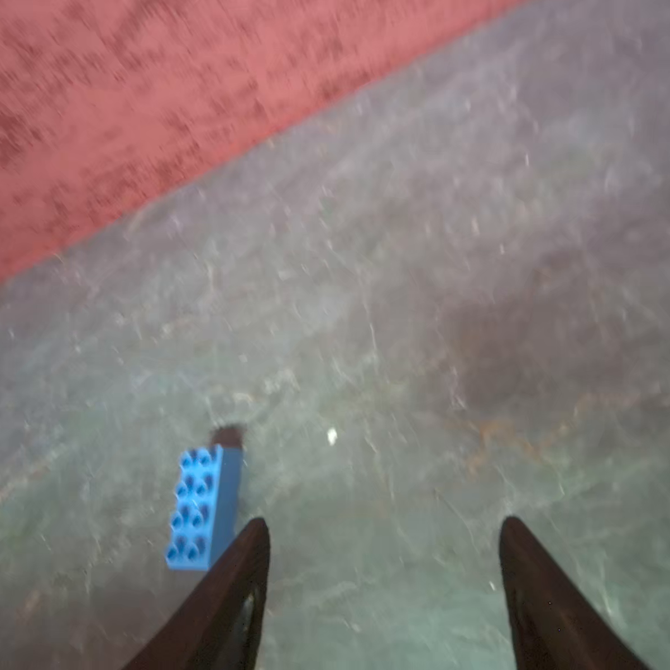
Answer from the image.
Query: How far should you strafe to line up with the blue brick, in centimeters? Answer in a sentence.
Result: The side-to-side move that centers the gripper on the blue brick is 11.0 centimetres left.
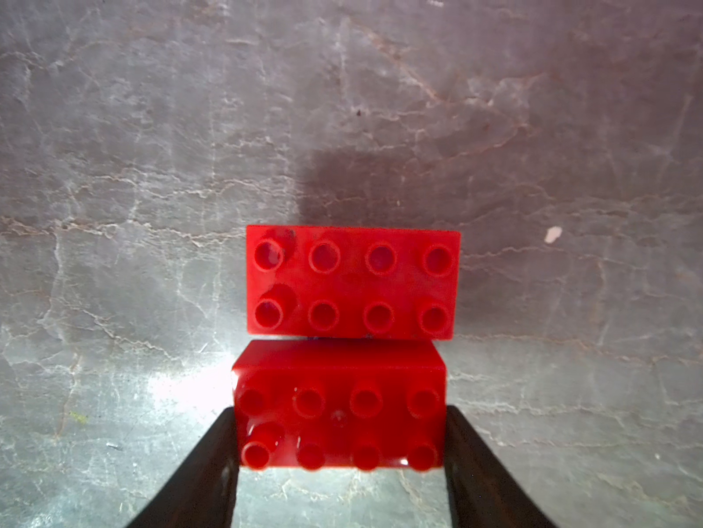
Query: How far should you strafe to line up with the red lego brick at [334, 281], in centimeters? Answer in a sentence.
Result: The side-to-side move that centers the gripper on the red lego brick at [334, 281] is 0.3 centimetres left.
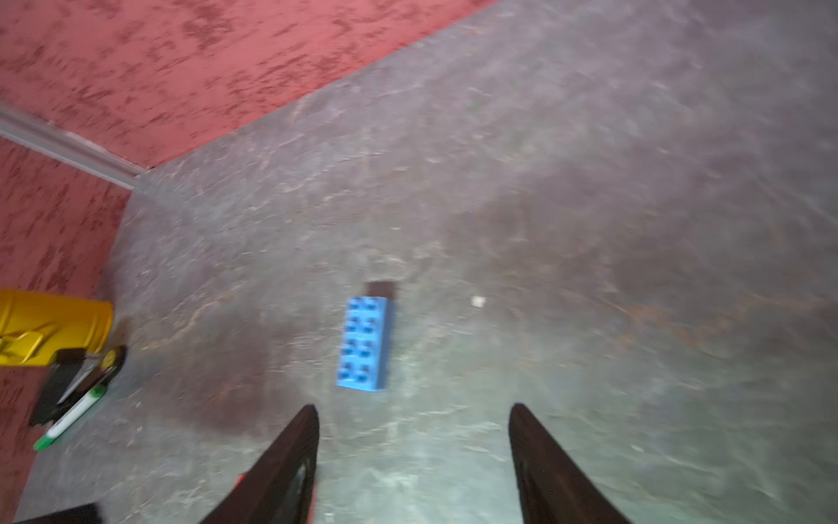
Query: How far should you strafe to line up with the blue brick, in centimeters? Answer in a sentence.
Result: The side-to-side move that centers the gripper on the blue brick is 3.8 centimetres left.
